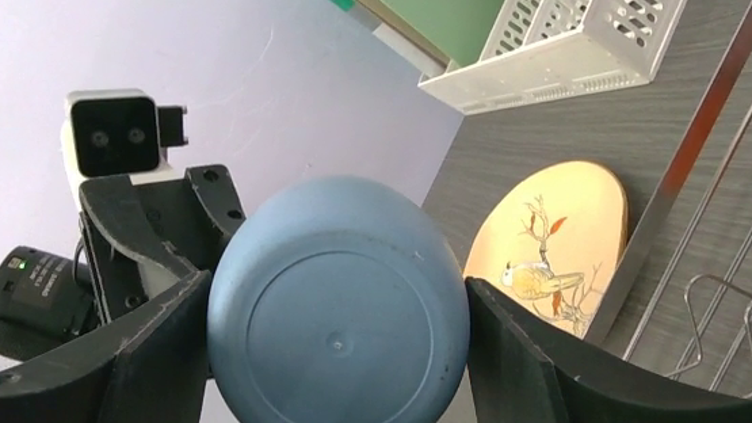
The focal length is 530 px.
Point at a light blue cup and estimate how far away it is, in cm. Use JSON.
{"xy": [339, 319], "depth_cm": 10.9}
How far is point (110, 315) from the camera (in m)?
0.226
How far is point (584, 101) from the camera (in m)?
0.536
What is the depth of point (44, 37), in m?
0.644
